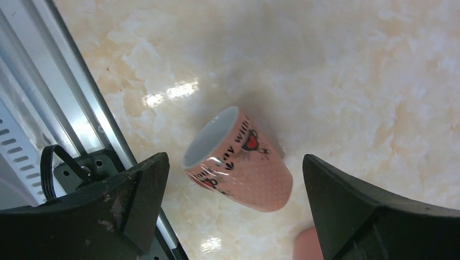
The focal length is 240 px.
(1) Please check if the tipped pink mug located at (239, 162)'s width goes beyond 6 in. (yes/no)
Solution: No.
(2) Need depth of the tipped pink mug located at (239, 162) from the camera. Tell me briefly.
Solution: The depth is 6.8 in.
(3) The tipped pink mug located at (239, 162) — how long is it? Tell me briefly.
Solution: That's around 3.8 in.
